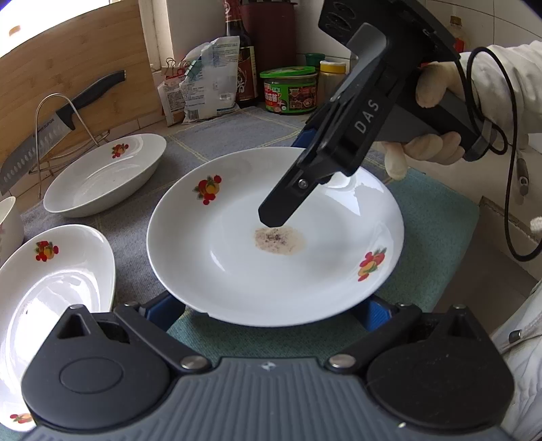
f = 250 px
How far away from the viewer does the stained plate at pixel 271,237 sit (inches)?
About 7.5 in.
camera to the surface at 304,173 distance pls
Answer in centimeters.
About 13.2 cm.
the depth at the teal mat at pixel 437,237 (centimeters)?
About 18.3 cm.
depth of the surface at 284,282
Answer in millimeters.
About 159 mm.
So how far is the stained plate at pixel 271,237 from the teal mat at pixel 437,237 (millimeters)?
About 144 mm.
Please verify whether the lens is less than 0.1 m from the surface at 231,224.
Nope.
